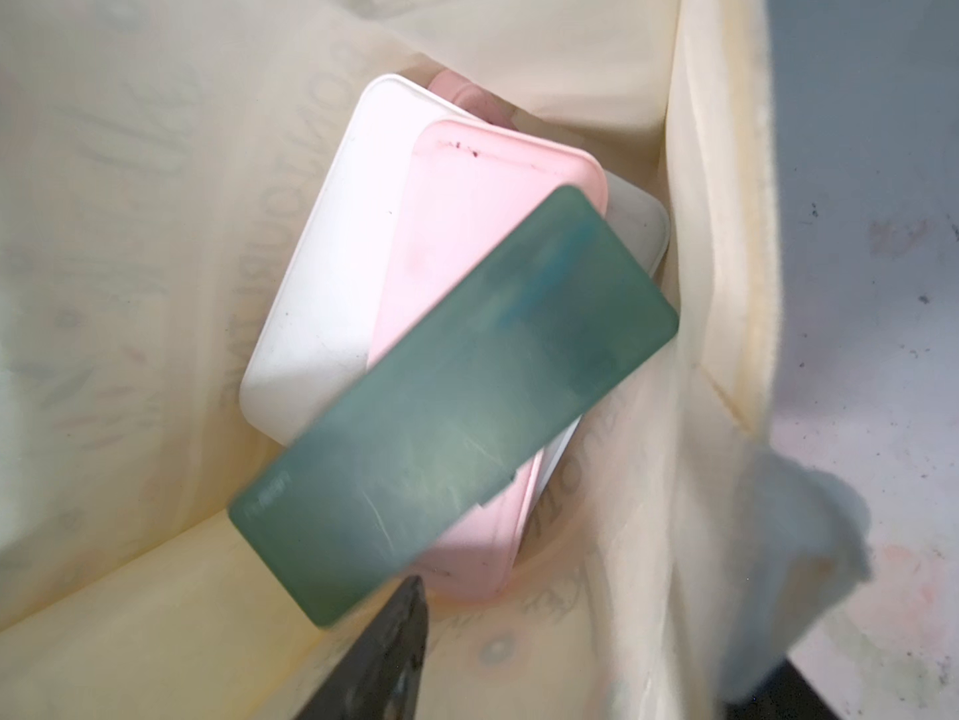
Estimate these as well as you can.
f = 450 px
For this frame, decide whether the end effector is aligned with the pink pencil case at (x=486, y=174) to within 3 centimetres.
No.
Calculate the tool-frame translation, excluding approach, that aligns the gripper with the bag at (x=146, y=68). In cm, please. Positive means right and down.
(-14.5, -9.6)
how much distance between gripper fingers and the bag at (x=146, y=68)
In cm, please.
21.0
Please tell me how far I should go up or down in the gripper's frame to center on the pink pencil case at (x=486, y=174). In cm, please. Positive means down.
-6.3
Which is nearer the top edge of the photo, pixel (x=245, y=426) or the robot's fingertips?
Pixel (x=245, y=426).
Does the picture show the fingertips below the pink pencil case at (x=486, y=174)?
Yes.
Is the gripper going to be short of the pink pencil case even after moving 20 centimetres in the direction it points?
No.
